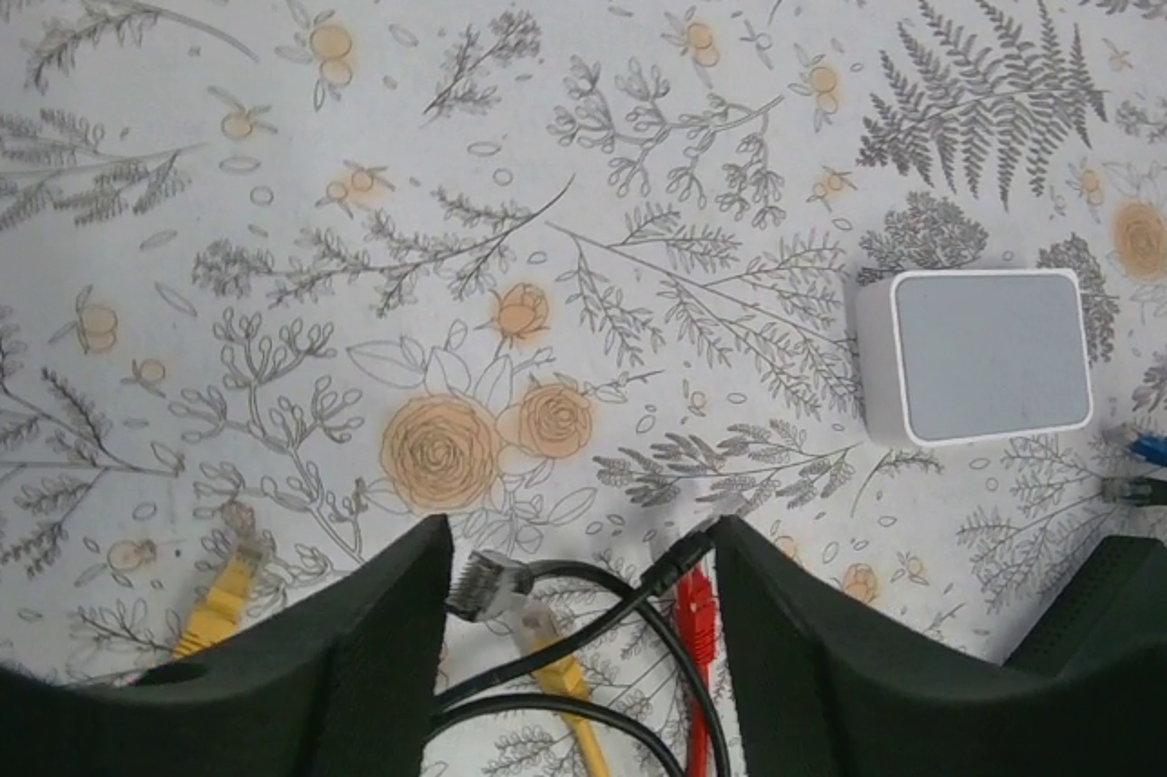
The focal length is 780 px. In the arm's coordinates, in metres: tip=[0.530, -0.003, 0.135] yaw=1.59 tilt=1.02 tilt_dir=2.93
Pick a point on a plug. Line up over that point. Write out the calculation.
Plug: at (493, 580)
Going straight down, the gripper lands at: (469, 515)
Error right in the image ~ 0.009 m
Error up in the image ~ -0.022 m
Image right, in the arm's axes = (cos(yaw), sin(yaw)) = (cos(1.59), sin(1.59)) = (-0.019, 1.000)
Image up, in the arm's axes = (-sin(yaw), cos(yaw)) = (-1.000, -0.019)
Move = error right * image right + error up * image up = 0.009 * (-0.019, 1.000) + (-0.022) * (-1.000, -0.019) = (0.022, 0.009) m
New position = tip + move = (0.530, -0.003) + (0.022, 0.009) = (0.552, 0.006) m
Length of the move = sqrt(0.022**2 + 0.009**2) = 0.024 m
Lined up already (within 0.02 m)? 0.024 >= 0.02, so no
